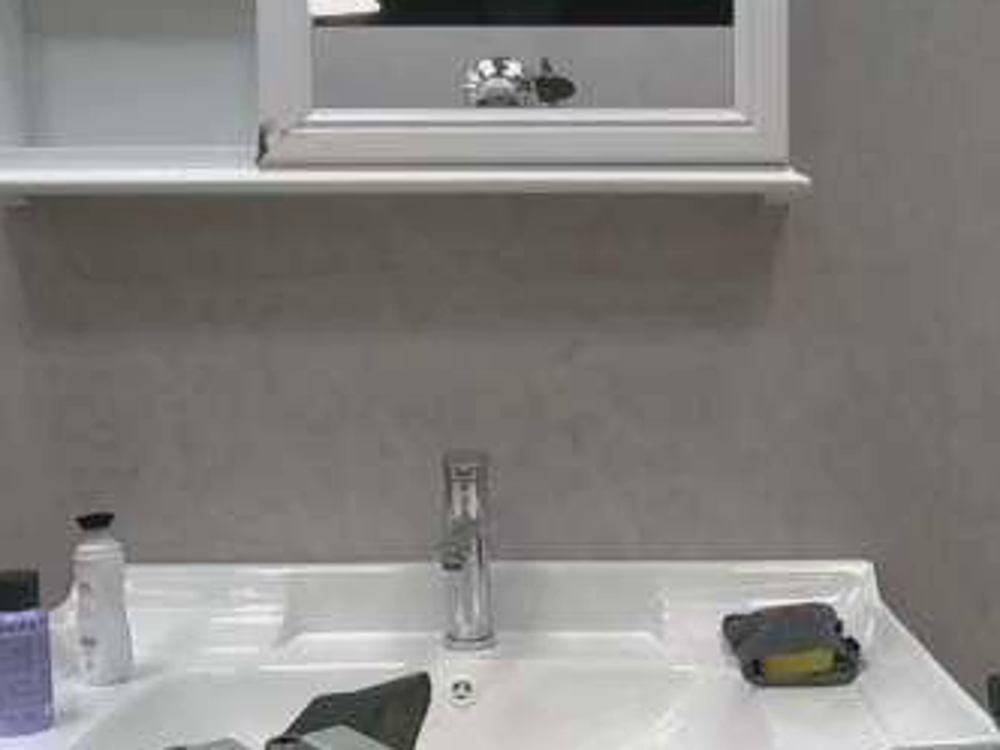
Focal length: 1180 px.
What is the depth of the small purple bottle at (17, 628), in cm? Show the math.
Real span ≈ 12.5 cm
Opposite edges: (14, 570), (23, 732)
Span in the image = √((23 - 14)² + (732 - 570)²) = 162 px
Distance from the camera = focal length · real span / span in the image = 1180 · 12.5 / 162 = 91.0 cm
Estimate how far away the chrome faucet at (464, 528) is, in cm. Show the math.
Real span ≈ 19.2 cm
Opposite edges: (461, 452), (469, 648)
Span in the image = √((469 - 461)² + (648 - 452)²) = 196 px
Distance from the camera = focal length · real span / span in the image = 1180 · 19.2 / 196 = 115.6 cm
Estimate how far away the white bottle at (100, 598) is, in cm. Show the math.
Real span ≈ 15.2 cm
Opposite edges: (94, 513), (107, 684)
Span in the image = √((107 - 94)² + (684 - 513)²) = 171 px
Distance from the camera = focal length · real span / span in the image = 1180 · 15.2 / 171 = 104.9 cm
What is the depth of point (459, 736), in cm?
108.8
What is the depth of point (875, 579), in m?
1.23
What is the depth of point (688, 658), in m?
1.12
